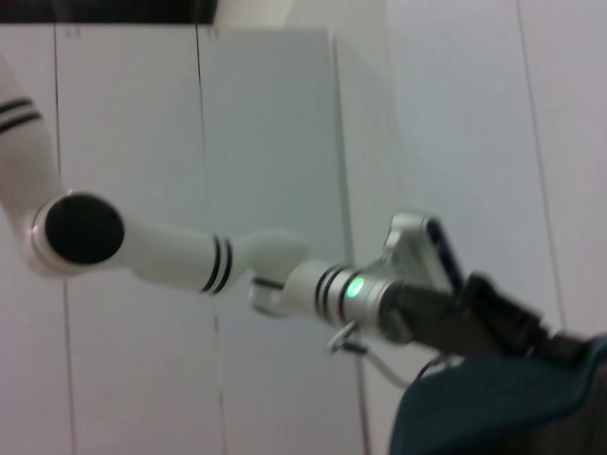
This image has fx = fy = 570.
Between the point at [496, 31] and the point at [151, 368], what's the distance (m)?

~1.10 m

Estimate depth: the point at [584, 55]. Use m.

~0.71 m

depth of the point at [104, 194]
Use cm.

~148 cm

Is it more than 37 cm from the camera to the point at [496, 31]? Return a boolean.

true

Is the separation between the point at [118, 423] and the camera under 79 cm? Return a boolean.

false

